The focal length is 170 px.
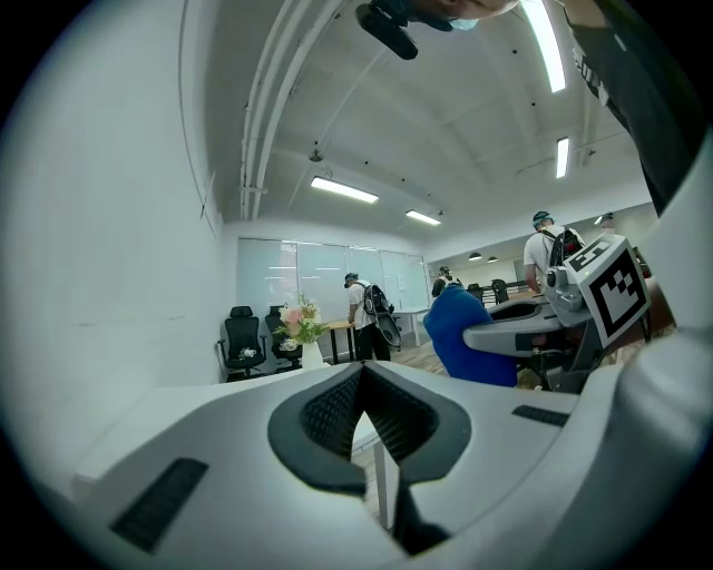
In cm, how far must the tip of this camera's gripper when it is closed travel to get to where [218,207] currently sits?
289.6

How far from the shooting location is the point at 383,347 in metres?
2.184

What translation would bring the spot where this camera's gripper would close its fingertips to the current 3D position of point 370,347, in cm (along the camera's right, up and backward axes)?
(14.5, -84.4, -205.8)

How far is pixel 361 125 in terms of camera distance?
2.065 m

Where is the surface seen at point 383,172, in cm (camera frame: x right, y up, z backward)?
(52.3, 231.9, -317.3)

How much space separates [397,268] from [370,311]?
2779mm

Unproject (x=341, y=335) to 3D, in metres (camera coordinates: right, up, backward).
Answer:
(-0.353, -1.097, -3.281)

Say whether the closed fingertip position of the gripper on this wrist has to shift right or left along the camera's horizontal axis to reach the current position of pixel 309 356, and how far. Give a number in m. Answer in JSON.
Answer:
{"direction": "left", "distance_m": 0.170}

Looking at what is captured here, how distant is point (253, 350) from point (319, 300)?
1501 millimetres

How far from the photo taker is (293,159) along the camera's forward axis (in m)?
2.378

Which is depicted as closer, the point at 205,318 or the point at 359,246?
the point at 205,318

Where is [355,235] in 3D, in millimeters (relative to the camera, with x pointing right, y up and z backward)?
(-74, 1109, -3962)

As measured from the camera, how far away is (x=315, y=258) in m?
3.312

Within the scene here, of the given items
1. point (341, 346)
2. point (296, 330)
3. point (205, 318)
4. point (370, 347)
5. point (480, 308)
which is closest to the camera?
point (480, 308)

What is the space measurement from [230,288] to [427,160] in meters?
4.332

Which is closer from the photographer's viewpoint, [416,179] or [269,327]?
[269,327]

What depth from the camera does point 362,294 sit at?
226.0 centimetres

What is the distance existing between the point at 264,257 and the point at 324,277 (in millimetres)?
1217

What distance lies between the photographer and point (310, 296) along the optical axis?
10.364 ft

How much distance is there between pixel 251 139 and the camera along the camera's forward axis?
1.174 meters

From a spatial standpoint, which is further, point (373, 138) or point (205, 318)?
point (373, 138)

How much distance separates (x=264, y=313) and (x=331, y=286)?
139.8 centimetres

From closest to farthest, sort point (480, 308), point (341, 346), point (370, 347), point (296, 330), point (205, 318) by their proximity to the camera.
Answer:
point (480, 308) < point (296, 330) < point (205, 318) < point (370, 347) < point (341, 346)

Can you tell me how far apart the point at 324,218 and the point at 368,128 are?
1961 mm

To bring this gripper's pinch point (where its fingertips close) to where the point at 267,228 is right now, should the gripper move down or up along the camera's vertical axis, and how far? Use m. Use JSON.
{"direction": "up", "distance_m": 1.021}

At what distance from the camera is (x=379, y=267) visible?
426.7 centimetres

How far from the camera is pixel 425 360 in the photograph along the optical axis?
254.9 cm
